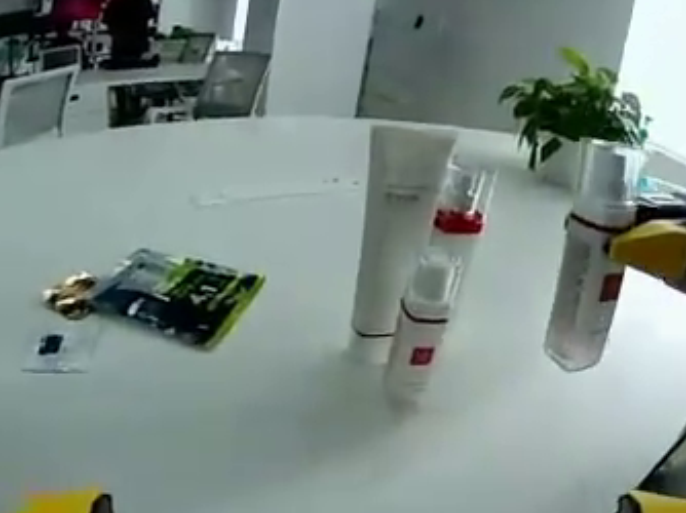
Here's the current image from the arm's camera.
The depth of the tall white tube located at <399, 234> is 0.285 m.
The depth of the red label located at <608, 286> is 0.183 m.
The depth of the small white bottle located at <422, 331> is 0.267 m.
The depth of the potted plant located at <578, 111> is 0.879 m.
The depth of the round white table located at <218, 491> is 0.222 m.
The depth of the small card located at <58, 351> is 0.300 m.
